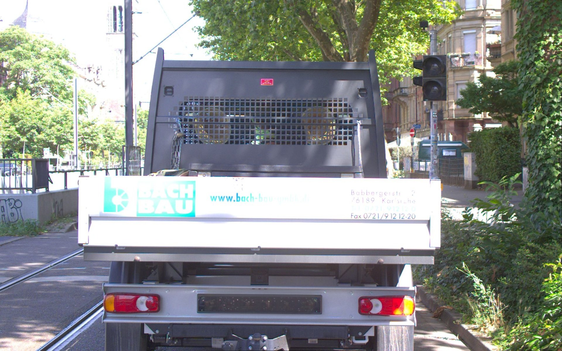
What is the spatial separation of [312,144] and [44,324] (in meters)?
3.01

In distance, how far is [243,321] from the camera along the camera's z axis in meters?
6.18

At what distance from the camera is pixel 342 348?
661 cm

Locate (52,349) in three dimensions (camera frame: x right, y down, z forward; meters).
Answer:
(-1.82, 1.41, 8.03)

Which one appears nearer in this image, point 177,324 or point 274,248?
point 274,248

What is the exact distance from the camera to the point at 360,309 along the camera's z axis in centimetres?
615

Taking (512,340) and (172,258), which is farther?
(512,340)

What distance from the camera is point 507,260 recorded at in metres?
9.72

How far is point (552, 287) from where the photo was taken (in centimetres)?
830

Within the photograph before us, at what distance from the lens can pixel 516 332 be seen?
8.11 m

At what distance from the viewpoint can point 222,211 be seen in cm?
572

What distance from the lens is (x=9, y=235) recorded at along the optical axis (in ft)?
62.3

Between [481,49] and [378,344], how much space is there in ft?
246

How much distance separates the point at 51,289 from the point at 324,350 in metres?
5.35

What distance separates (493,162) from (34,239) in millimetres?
25446

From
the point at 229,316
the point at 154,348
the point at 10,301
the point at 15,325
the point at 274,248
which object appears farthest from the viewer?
the point at 10,301

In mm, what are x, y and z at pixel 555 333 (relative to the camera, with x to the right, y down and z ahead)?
(1901, 1106, 6894)

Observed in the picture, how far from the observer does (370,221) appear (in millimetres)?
5705

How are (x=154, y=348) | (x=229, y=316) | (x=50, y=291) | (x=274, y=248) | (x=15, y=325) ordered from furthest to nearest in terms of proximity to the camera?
(x=50, y=291), (x=15, y=325), (x=154, y=348), (x=229, y=316), (x=274, y=248)

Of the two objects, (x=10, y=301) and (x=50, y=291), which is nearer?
(x=10, y=301)

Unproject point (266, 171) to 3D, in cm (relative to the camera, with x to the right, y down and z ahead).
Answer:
(-10, 0, 780)

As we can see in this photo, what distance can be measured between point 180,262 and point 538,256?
4.52 metres

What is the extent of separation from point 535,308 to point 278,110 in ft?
8.79
